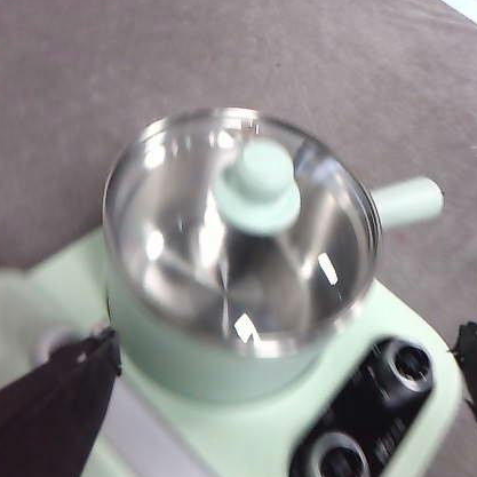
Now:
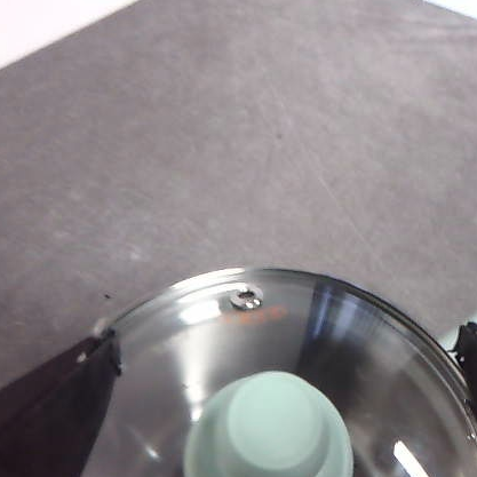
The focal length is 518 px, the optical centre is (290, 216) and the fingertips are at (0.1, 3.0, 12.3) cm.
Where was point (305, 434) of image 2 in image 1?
[282, 176]
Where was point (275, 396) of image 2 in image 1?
[270, 156]
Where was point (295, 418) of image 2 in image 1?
[278, 167]
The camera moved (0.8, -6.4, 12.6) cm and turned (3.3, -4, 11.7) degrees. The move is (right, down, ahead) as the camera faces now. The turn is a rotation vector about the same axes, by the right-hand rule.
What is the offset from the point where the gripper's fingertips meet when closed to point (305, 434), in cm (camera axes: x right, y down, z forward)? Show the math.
In image 1: (282, 176)
Lens distortion: small
Corrected for the turn = (282, 176) rotated by (-3.3, 4, -11.7) degrees = (313, 204)
Disparity in y = 204 - 434 = -230 px
Pixels from centre = 204 - 216 = -12 px
Depth = (focal length * move down - pixels from centre * move ahead) / disparity = (518 * (-6.4) - (-12) * 12.6) / (-230) = (-3315.2 - (-151.2)) / (-230) = -3164 / (-230) = 13.8 cm
Right of the camera = (x - centre x) * depth / focal length = (305 - 290) * 13.8 / 518 = 0.4 cm
Down from the camera = (y - centre y) * depth / focal length = (434 - 216) * 13.8 / 518 = 5.8 cm
Offset = (right, down, depth) - fingertips = (0.4, 5.8, 13.8) - (0.1, 3.0, 12.3) = (0.3, 2.8, 1.5) cm
Would closing now pinch that exact spot? no
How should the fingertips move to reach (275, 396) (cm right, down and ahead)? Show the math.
In image 1: (270, 156)
Lens distortion: small
Corrected for the turn = (270, 156) rotated by (-3.3, 4, -11.7) degrees = (297, 188)
Disparity in y = 188 - 396 = -208 px
Pixels from centre = 188 - 216 = -28 px
Depth = (focal length * move down - pixels from centre * move ahead) / disparity = (518 * (-6.4) - (-28) * 12.6) / (-208) = (-3315.2 - (-352.8)) / (-208) = -2962.4 / (-208) = 14.2 cm
Right of the camera = (x - centre x) * depth / focal length = (275 - 290) * 14.2 / 518 = -0.4 cm
Down from the camera = (y - centre y) * depth / focal length = (396 - 216) * 14.2 / 518 = 4.9 cm
Offset = (right, down, depth) - fingertips = (-0.4, 4.9, 14.2) - (0.1, 3.0, 12.3) = (-0.5, 1.9, 1.9) cm
Would closing now pinch that exact spot? no
